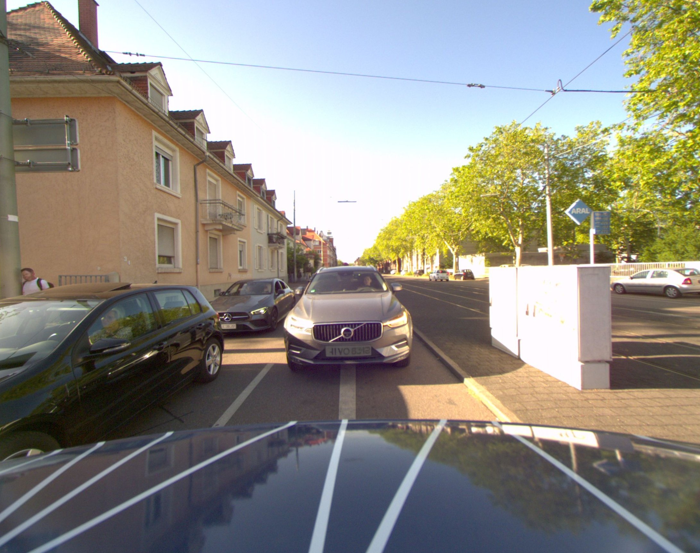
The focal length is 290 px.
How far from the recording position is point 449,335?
22.2 feet

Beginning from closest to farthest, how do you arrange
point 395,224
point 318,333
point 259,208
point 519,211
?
point 318,333
point 259,208
point 519,211
point 395,224

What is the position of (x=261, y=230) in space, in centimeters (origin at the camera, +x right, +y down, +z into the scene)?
(-764, -391, 2492)

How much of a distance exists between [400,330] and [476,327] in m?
4.27

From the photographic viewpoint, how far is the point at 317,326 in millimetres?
3957

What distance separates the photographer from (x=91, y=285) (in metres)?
9.14

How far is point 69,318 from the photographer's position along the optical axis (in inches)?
103

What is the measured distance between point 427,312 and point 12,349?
977 centimetres

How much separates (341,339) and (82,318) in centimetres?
264

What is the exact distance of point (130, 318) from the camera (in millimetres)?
3019

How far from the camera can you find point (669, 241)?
73.1ft

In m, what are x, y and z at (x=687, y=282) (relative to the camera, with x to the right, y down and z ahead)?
(15.34, 0.25, 13.49)

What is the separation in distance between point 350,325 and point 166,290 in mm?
10596

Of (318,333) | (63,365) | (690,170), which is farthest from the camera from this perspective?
(690,170)

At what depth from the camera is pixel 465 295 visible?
1603 centimetres

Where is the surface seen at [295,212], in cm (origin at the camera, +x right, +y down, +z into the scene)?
(-721, -851, 3850)

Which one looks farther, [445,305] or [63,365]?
[445,305]

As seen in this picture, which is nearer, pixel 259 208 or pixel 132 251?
pixel 132 251

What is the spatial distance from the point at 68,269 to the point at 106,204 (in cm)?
240

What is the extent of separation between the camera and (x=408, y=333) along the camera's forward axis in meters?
4.27

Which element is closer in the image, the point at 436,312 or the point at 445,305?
the point at 436,312

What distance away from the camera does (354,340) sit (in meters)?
3.99

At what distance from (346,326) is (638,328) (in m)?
7.54
